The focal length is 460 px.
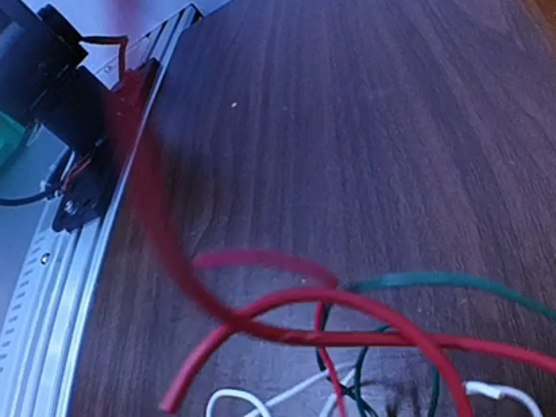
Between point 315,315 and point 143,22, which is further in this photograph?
point 143,22

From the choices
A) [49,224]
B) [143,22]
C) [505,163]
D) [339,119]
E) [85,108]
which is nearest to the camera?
[505,163]

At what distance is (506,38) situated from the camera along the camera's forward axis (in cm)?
19.3

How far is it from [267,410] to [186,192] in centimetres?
15.1

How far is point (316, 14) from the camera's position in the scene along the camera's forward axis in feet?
1.03

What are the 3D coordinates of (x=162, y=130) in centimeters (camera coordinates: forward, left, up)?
(34.5, 9.0, 6.0)

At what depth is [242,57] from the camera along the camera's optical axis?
339 millimetres

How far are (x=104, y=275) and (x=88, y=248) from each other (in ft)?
0.14

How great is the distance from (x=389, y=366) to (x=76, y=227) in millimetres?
278

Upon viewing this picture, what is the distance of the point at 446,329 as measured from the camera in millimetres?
138

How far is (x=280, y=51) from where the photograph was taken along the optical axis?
0.31 metres

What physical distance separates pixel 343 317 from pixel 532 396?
0.244 ft

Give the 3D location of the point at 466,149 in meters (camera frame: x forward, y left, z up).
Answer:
(0.173, -0.076, 0.024)

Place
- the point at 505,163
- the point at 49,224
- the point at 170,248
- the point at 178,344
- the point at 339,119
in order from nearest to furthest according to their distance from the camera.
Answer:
the point at 505,163 < the point at 178,344 < the point at 339,119 < the point at 170,248 < the point at 49,224

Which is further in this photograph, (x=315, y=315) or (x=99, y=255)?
(x=99, y=255)

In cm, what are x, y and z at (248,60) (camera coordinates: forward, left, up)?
(33.0, 2.2, 11.0)

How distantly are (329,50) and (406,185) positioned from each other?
130 mm

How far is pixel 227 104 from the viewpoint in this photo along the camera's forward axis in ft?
1.01

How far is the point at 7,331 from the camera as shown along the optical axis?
0.32 metres

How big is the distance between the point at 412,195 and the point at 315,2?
218 millimetres

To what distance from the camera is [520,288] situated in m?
0.13

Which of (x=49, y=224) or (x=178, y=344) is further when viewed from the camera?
(x=49, y=224)

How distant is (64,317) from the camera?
27.7 cm
